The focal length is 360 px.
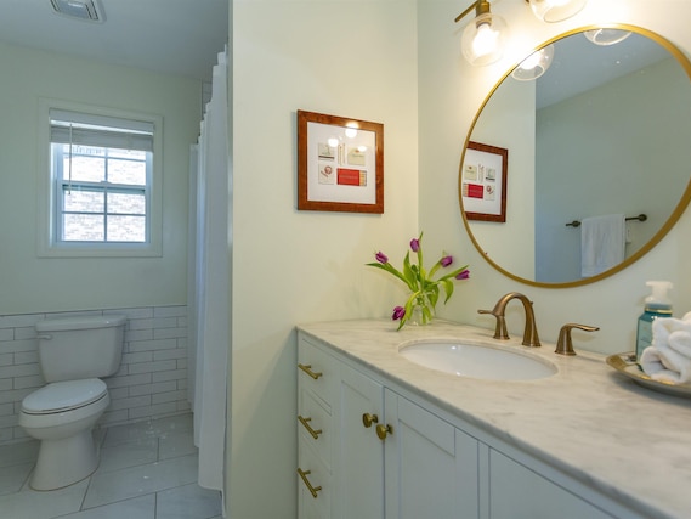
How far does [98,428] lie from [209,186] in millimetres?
1965

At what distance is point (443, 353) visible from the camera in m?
1.16

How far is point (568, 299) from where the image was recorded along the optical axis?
1.06 m

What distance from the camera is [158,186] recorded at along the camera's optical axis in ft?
8.38

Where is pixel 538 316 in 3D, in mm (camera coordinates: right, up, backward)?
(611, -181, -1142)

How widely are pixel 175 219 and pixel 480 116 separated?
2.17m

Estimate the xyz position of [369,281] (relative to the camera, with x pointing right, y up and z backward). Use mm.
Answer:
(104, -94, -1542)

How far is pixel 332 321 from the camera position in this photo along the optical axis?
1.46 meters

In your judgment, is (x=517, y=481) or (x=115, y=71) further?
(x=115, y=71)

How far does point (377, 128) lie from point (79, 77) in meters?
2.16

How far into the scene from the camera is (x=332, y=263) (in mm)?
1473

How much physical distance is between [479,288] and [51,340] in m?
2.42

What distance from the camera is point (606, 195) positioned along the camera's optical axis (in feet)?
3.20

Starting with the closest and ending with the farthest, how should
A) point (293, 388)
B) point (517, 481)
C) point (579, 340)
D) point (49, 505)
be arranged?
point (517, 481), point (579, 340), point (293, 388), point (49, 505)

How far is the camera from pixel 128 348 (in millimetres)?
2473

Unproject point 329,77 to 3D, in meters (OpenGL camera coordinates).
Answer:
(-0.07, 0.75, -1.47)

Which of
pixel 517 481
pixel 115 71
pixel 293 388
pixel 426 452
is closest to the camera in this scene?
pixel 517 481

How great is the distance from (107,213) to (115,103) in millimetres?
754

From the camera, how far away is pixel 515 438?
523 mm

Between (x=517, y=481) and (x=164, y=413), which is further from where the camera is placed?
(x=164, y=413)

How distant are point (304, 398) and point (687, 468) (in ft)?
3.53

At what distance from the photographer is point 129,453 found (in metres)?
2.11

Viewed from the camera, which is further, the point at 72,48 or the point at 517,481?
the point at 72,48
